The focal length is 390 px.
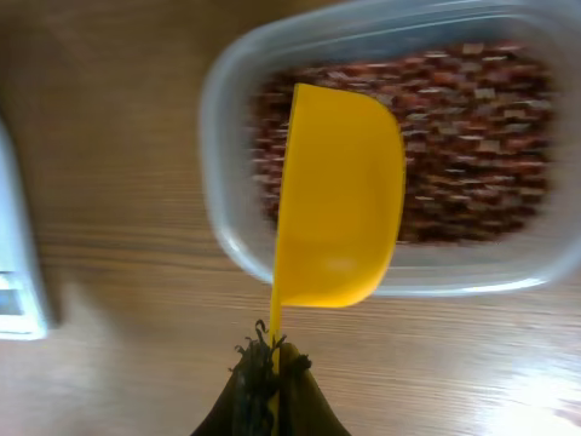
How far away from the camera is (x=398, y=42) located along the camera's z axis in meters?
0.173

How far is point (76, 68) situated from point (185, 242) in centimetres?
14.7

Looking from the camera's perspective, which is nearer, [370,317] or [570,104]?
[570,104]

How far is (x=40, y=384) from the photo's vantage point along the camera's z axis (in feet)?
1.113

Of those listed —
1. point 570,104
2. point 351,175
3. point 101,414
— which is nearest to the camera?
point 351,175

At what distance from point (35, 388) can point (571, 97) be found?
0.434m

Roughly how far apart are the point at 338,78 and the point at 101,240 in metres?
0.213

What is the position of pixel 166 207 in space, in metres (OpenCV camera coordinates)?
(-0.088, -0.007, 0.275)

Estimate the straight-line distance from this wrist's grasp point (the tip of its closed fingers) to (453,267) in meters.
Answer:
0.107

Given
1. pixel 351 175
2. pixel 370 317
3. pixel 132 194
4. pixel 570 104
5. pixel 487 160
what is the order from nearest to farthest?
pixel 351 175 < pixel 570 104 < pixel 487 160 < pixel 370 317 < pixel 132 194

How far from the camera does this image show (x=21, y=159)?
298 mm

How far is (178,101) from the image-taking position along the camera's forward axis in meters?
0.258

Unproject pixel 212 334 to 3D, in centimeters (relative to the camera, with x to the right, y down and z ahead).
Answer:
(-5.7, 8.5, 28.4)

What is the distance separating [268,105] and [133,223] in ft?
0.486

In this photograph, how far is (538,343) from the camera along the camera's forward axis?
23.1cm

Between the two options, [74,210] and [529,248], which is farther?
[74,210]

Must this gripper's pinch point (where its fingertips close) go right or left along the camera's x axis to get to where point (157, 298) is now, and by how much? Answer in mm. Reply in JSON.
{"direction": "left", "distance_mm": 95}

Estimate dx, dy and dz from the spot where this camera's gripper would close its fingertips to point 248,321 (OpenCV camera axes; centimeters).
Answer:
(-2.6, 3.8, 18.0)

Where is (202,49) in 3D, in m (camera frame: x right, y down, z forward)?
(-0.056, -0.108, 0.248)

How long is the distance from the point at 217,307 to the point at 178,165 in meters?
0.103

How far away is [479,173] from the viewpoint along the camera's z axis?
18.1 cm

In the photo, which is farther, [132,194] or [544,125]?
[132,194]

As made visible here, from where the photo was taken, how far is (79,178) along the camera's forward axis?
28.8 centimetres

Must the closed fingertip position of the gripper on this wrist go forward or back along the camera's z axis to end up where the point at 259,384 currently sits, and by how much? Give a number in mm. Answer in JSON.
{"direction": "back", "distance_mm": 21}

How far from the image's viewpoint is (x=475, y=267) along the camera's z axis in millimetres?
167

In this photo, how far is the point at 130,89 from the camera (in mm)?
265
